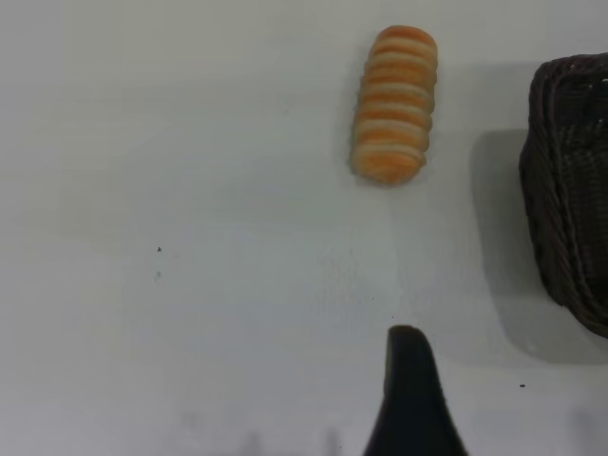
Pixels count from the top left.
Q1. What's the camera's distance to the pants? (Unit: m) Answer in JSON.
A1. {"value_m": null}

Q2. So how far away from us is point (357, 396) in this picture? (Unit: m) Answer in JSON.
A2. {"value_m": 0.43}

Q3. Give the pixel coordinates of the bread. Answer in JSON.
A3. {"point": [394, 103]}

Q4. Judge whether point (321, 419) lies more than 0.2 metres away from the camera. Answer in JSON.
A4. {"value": true}

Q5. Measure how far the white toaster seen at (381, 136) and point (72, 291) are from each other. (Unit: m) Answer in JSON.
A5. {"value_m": null}

